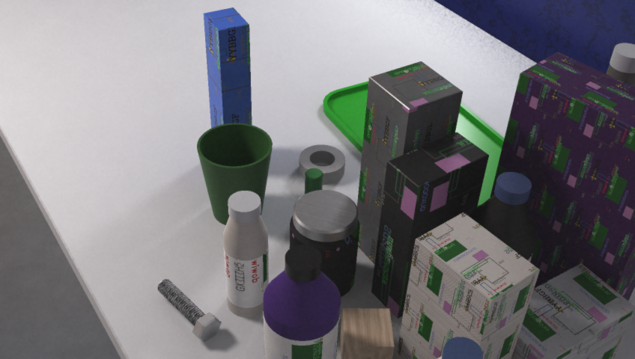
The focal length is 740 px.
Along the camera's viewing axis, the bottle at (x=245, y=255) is 0.697 metres out.
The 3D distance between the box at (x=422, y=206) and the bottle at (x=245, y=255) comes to 0.171 metres.
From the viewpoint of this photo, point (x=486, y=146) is 0.989 metres away.
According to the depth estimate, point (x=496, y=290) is 0.572 metres from the camera.
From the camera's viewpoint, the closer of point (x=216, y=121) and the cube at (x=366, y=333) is the cube at (x=366, y=333).
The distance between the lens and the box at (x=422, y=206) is 0.668 metres.
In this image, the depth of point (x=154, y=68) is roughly 1.116 metres.
